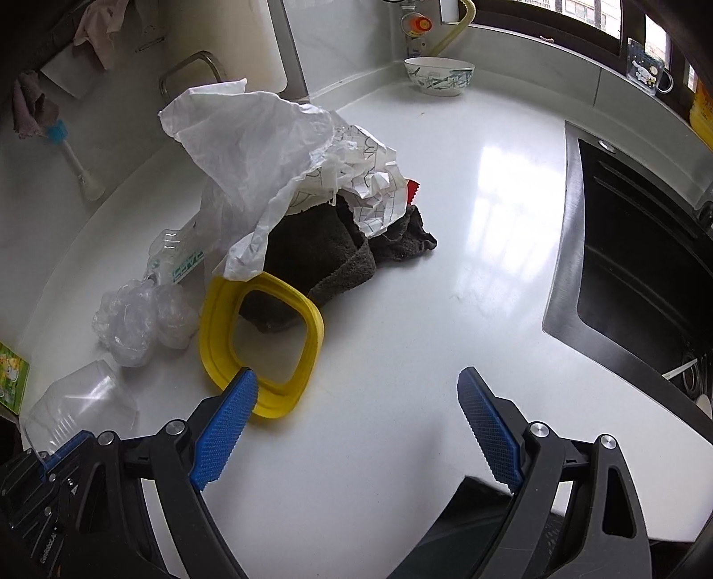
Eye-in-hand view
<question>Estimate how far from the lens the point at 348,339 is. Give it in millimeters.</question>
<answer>154 mm</answer>
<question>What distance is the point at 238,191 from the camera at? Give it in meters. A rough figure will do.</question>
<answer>0.11 m</answer>
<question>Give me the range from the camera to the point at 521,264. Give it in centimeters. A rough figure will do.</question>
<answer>16 cm</answer>
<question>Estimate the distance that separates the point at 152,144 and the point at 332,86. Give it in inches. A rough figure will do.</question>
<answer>13 in</answer>
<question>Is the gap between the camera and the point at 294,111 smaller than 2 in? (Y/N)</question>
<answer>N</answer>
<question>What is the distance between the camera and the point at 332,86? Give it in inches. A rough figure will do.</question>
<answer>12 in</answer>
